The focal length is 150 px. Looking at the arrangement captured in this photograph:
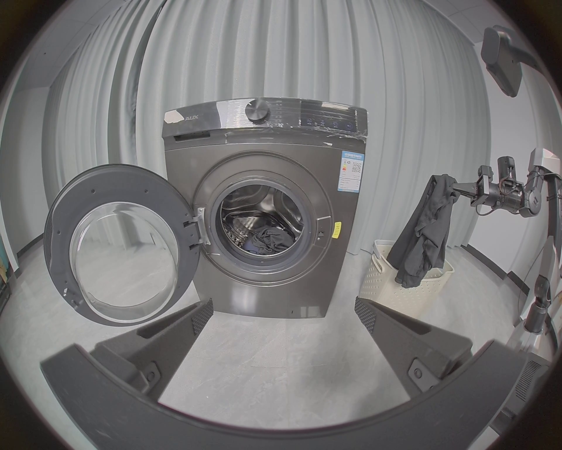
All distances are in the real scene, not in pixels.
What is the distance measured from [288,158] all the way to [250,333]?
0.708 m

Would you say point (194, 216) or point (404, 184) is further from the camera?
point (404, 184)

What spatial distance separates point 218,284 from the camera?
1.867 feet

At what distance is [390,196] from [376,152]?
0.344m

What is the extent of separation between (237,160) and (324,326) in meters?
0.774

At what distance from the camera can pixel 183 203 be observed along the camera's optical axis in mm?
386

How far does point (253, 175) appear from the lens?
41.2cm

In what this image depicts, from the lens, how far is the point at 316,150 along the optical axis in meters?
0.371

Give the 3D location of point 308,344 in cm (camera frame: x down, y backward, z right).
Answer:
(51.8, -54.1, 11.7)

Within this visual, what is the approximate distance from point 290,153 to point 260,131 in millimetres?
98

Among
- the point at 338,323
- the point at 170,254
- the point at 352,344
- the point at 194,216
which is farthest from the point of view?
the point at 338,323

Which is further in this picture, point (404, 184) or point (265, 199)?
point (404, 184)

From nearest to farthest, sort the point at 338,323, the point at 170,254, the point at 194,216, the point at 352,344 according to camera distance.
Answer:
the point at 170,254 → the point at 194,216 → the point at 352,344 → the point at 338,323

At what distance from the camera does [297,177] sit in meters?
0.411

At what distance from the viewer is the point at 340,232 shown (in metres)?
0.465

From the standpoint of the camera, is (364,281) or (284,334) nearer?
(284,334)

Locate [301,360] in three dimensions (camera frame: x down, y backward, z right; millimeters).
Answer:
(545, -476, 81)

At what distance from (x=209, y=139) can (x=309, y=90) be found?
2.523ft

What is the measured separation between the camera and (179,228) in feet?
1.283

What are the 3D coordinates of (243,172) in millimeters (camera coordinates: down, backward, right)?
(-147, -410, -106)

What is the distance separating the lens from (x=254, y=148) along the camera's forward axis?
1.223 feet

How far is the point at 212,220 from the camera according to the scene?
1.525 ft

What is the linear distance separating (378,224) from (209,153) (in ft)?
3.990
